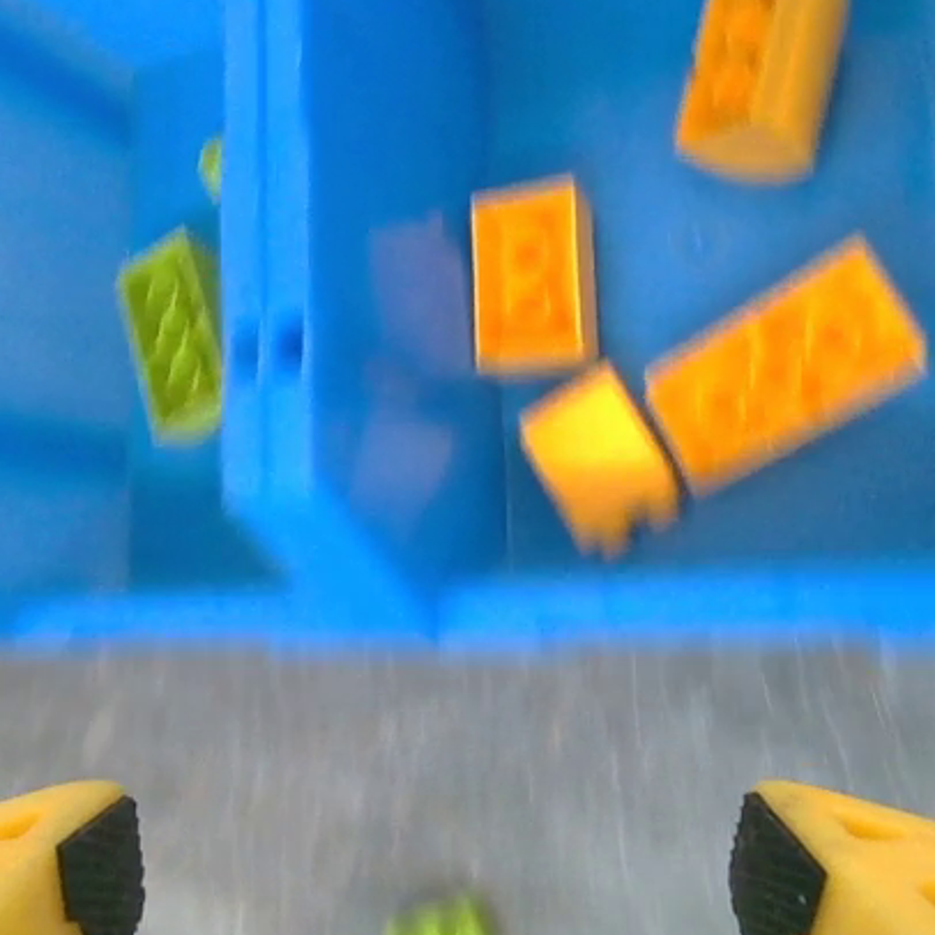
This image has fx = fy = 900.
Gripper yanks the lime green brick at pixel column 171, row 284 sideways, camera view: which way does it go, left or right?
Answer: right
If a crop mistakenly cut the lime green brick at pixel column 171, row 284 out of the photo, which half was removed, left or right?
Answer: left
